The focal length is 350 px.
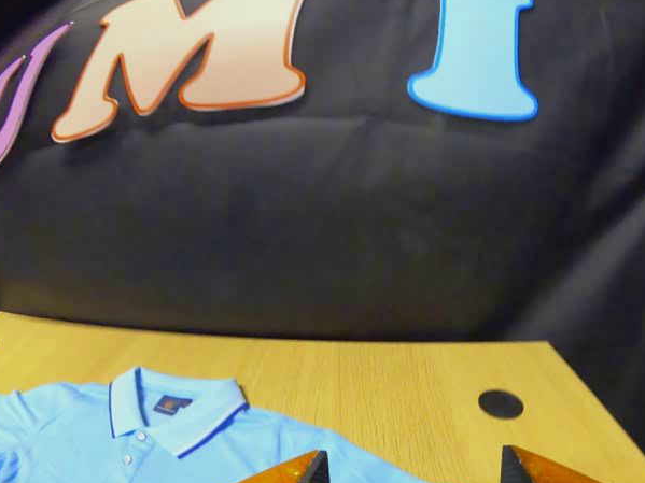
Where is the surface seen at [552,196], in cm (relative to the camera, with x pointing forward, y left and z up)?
(38.8, -30.0, 8.4)

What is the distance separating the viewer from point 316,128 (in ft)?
1.225

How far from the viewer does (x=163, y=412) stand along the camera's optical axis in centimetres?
29.4

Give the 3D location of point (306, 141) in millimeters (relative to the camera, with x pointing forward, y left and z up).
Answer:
(376, 24, 128)

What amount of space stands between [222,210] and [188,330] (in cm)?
19.4

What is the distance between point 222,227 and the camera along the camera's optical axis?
0.400m

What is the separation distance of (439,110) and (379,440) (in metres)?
0.404

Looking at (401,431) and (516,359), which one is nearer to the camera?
(401,431)

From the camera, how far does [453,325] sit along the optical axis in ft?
1.446

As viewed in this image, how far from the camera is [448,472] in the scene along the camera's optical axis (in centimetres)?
20.9

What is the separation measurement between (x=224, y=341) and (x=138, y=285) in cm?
15.1

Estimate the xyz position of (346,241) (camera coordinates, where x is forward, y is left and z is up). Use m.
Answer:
(0.406, -0.028, 0.000)

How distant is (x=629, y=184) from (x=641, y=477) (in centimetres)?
48.1

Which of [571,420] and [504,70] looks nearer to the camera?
[571,420]

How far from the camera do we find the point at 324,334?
17.35 inches

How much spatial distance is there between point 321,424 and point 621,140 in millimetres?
595

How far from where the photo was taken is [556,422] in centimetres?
24.4

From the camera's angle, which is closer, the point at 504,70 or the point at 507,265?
the point at 504,70

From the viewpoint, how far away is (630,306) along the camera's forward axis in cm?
42.5

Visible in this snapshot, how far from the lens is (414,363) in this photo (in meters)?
0.377

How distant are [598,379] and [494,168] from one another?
1.764ft
